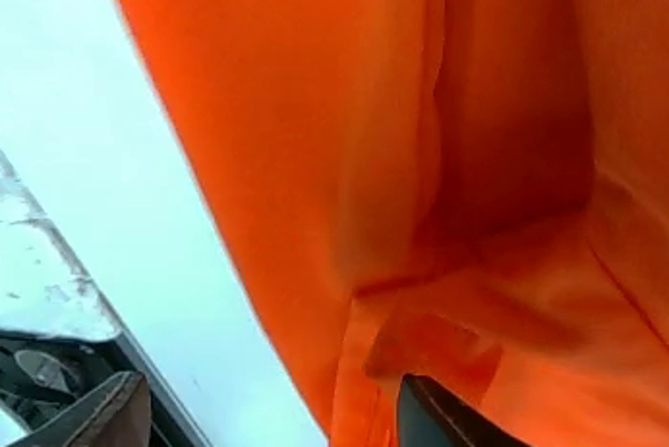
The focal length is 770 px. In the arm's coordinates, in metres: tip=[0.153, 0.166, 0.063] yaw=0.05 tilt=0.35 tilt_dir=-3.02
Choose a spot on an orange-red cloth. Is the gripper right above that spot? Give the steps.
Orange-red cloth: at (528, 93)
Where the gripper would land: (347, 205)
Offset right in the picture ≈ 0.033 m
Offset up in the picture ≈ 0.036 m
Picture right, in the arm's axes = (cos(yaw), sin(yaw)) = (cos(0.05), sin(0.05)) = (0.999, 0.050)
Picture up, in the arm's axes = (-sin(yaw), cos(yaw)) = (-0.050, 0.999)
Move = offset right * picture right + offset up * picture up = 0.033 * (0.999, 0.050) + 0.036 * (-0.050, 0.999) = (0.031, 0.038) m
New position = tip + move = (0.153, 0.166) + (0.031, 0.038) = (0.184, 0.204) m
Length of the move = sqrt(0.031^2 + 0.038^2) = 0.049 m
Lined up (within 0.02 m)? 0.049 >= 0.02, so no
